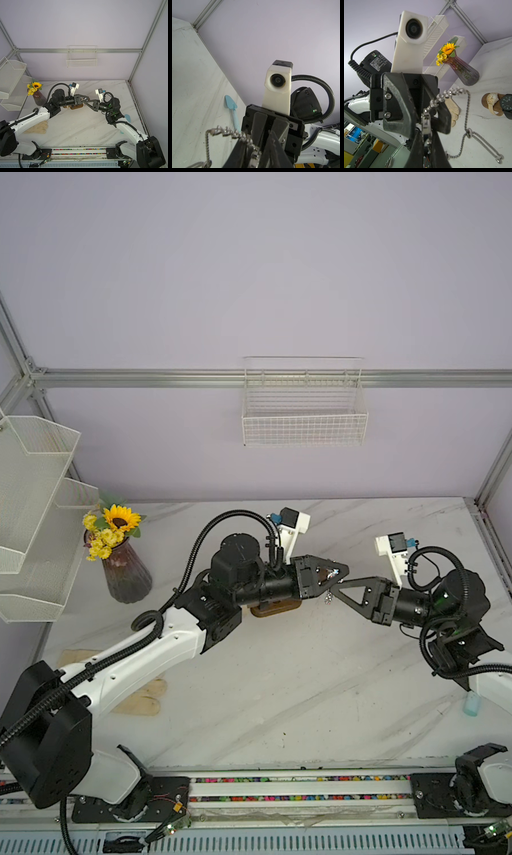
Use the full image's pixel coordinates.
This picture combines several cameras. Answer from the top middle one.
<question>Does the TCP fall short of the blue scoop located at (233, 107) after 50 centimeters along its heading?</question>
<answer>no</answer>
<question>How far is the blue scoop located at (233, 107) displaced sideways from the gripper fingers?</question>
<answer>About 139 millimeters to the left.</answer>
